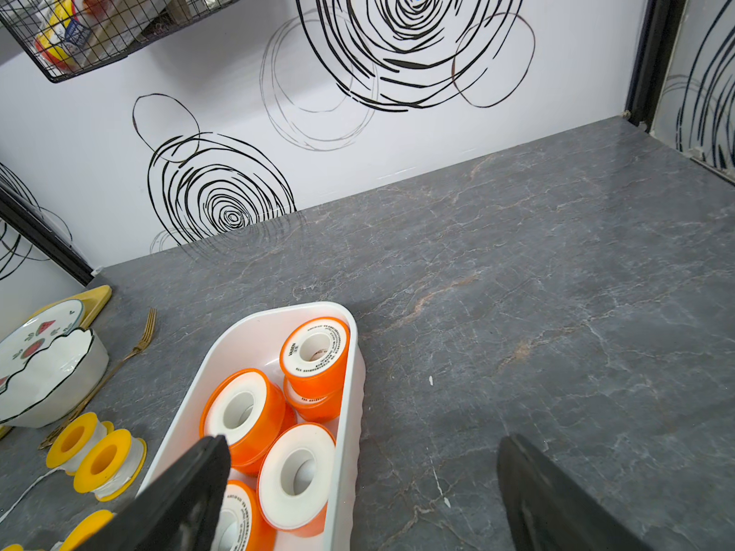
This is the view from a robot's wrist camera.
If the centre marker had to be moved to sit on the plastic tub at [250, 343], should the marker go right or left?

Left

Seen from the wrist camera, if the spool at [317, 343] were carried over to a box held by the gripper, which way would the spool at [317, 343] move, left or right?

Right

